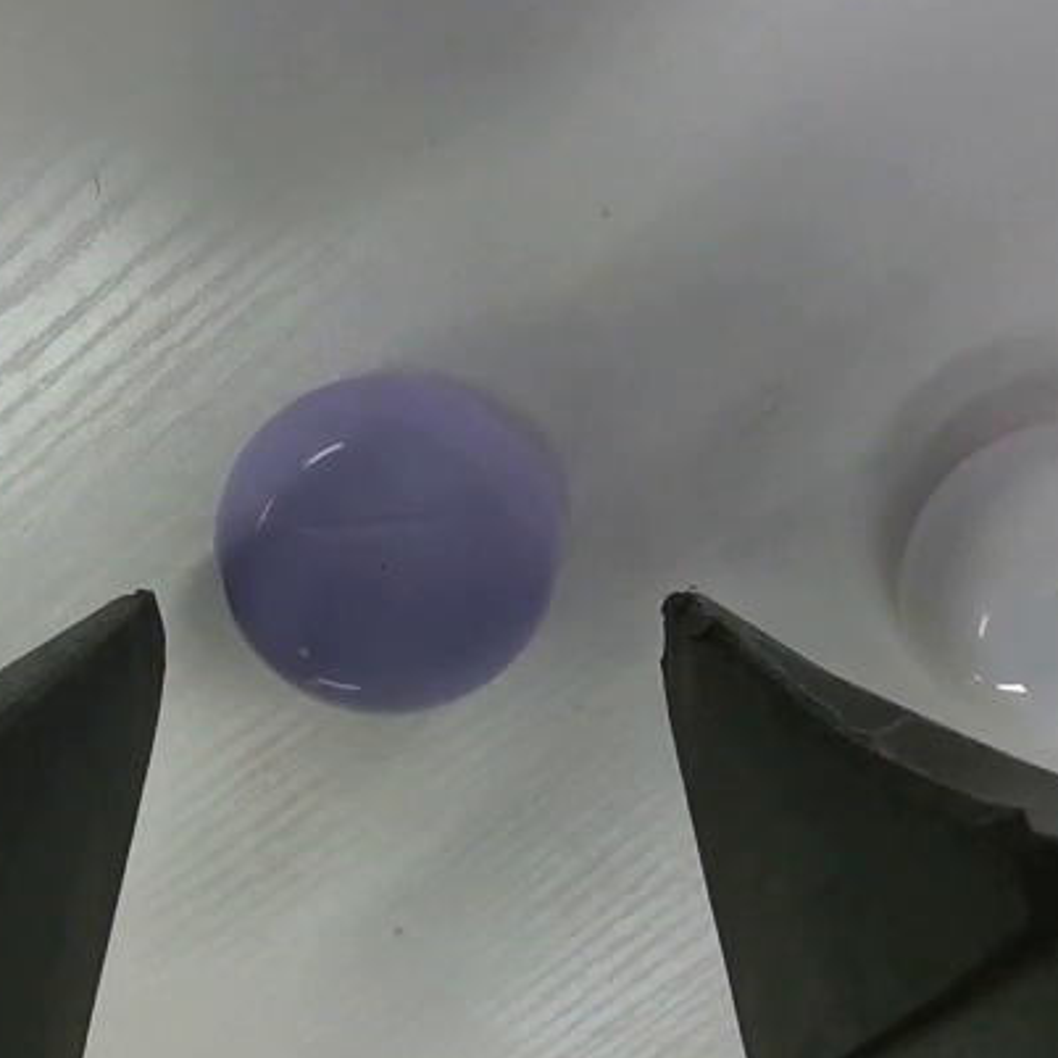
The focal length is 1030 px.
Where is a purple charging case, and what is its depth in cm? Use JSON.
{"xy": [388, 540], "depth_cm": 14.1}
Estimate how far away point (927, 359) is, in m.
0.15
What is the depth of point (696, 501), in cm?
15.7
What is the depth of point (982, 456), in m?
0.15
